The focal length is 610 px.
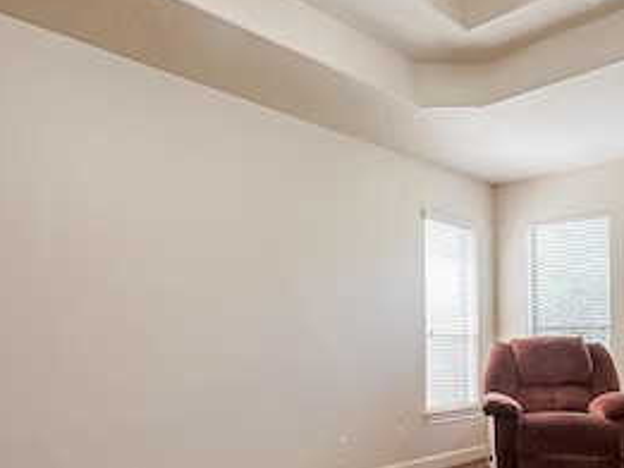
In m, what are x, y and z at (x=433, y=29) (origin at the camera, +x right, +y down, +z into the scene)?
(0.75, -1.24, 3.97)

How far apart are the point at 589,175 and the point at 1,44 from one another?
490 centimetres

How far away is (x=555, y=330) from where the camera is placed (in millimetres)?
5840

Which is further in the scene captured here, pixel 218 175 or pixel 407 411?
pixel 407 411

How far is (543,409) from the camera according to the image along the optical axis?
190 inches

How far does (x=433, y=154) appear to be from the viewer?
540 centimetres

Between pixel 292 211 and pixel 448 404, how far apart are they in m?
2.45

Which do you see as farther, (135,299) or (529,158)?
(529,158)

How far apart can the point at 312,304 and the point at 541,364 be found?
2.02 m

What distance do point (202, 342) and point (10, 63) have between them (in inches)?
70.7

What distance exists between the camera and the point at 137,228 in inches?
136

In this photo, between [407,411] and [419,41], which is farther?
[407,411]

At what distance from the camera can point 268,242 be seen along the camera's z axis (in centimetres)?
414

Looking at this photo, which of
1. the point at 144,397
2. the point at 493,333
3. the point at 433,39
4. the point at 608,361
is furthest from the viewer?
the point at 493,333

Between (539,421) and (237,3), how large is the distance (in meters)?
3.33

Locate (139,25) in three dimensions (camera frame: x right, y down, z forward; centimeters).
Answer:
(-88, -104, 322)

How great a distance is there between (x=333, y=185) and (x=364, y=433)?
1.91 meters

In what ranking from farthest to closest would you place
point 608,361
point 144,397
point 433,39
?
point 608,361, point 433,39, point 144,397

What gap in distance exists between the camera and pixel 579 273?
573 cm

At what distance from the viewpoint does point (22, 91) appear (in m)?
3.12

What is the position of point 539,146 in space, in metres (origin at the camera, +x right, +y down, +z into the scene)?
(1.88, -0.69, 5.23)

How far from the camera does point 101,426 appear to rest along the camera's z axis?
124 inches

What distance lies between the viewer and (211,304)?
12.3 feet
